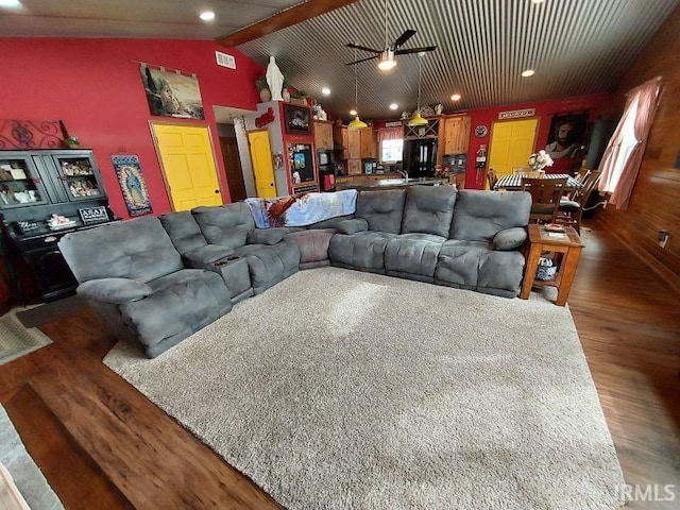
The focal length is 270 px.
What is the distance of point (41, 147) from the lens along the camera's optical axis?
3037 millimetres

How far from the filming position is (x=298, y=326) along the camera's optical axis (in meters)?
2.25

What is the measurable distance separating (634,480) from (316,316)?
1.94 m

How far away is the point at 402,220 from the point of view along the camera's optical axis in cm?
338

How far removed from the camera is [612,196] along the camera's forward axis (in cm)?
432

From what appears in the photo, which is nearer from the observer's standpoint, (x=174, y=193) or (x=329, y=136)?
(x=174, y=193)

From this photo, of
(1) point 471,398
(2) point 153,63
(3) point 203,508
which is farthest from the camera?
(2) point 153,63

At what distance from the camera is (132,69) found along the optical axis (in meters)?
3.75

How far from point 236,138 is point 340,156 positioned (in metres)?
3.25

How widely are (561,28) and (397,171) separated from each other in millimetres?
4661

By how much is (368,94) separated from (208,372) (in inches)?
277

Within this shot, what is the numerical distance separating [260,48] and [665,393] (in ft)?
22.0

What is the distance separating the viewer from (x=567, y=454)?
1.23 m

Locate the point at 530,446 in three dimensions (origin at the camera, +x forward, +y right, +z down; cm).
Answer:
(126, 88, 89)

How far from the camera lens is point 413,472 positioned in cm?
119

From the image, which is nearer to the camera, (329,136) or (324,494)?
(324,494)

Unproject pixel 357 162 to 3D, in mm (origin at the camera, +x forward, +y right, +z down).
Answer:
(8773, 563, -2984)

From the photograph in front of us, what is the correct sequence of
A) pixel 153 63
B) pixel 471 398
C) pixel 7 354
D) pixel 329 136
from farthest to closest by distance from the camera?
pixel 329 136 → pixel 153 63 → pixel 7 354 → pixel 471 398

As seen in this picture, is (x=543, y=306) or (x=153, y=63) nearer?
(x=543, y=306)

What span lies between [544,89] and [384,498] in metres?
7.87

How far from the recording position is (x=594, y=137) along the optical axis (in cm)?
539

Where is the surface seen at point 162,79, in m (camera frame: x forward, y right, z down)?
(4.07, -2.65, -2.62)

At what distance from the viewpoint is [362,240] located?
125 inches
